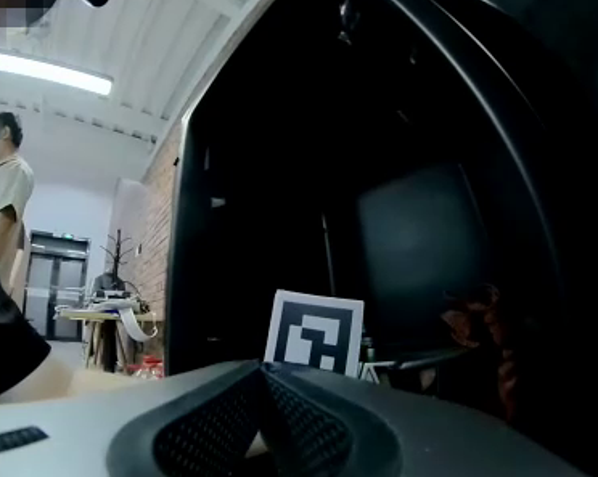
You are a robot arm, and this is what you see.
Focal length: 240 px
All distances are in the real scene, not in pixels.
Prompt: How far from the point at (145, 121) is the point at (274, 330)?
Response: It comes to 3038 millimetres.

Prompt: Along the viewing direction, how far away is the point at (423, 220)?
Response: 388 millimetres.

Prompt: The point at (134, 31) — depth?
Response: 1329 millimetres, roughly.

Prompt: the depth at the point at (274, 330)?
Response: Somewhere near 168 millimetres.

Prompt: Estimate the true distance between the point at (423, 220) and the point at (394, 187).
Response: Straight line: 83 millimetres.

